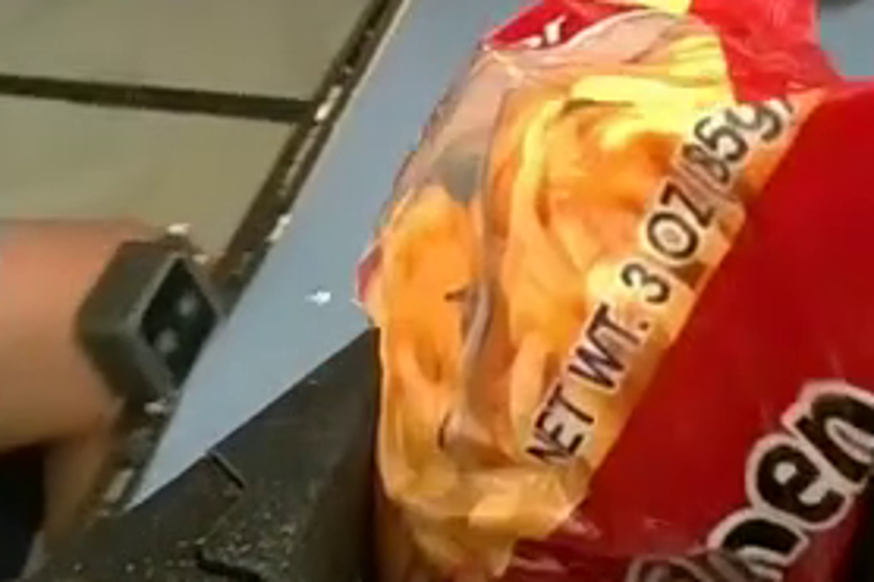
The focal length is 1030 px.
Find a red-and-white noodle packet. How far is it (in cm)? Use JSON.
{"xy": [668, 341], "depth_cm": 7.0}
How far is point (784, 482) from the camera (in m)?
0.07
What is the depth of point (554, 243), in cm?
7.3
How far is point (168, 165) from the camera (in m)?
1.78
